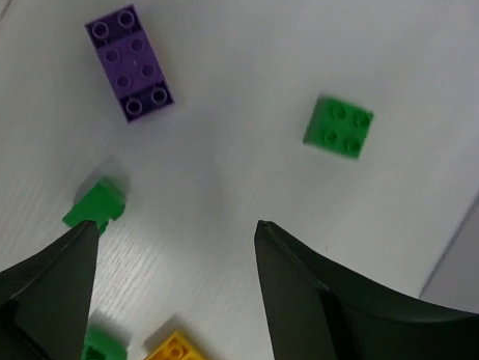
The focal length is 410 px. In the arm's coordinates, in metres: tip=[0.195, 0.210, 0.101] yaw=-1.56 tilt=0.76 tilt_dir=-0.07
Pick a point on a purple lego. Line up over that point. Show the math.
Purple lego: pixel (120, 42)
Where the gripper would land: (163, 191)
Gap right in the picture ≈ -0.024 m
Gap up in the picture ≈ 0.090 m
Picture right, in the arm's axes = (cos(yaw), sin(yaw)) = (cos(-1.56), sin(-1.56)) = (0.011, -1.000)
Picture up, in the arm's axes = (-sin(yaw), cos(yaw)) = (1.000, 0.011)
Move = gap right * picture right + gap up * picture up = -0.024 * (0.011, -1.000) + 0.090 * (1.000, 0.011) = (0.090, 0.025) m
Target = tip + move = (0.195, 0.210) + (0.090, 0.025) = (0.285, 0.235) m
Distance to move = sqrt(0.090^2 + 0.025^2) = 0.093 m
Lined up before moving (within 0.02 m)? 0.093 >= 0.02, so no
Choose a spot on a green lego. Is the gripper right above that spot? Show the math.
Green lego: pixel (339, 123)
Where the gripper would land: (163, 191)
Gap right in the picture ≈ 0.109 m
Gap up in the picture ≈ 0.043 m
Picture right, in the arm's axes = (cos(yaw), sin(yaw)) = (cos(-1.56), sin(-1.56)) = (0.011, -1.000)
Picture up, in the arm's axes = (-sin(yaw), cos(yaw)) = (1.000, 0.011)
Move = gap right * picture right + gap up * picture up = 0.109 * (0.011, -1.000) + 0.043 * (1.000, 0.011) = (0.044, -0.109) m
Target = tip + move = (0.195, 0.210) + (0.044, -0.109) = (0.239, 0.101) m
Distance to move = sqrt(0.044^2 + (-0.109)^2) = 0.118 m
Lined up (within 0.02 m)? 0.118 >= 0.02, so no
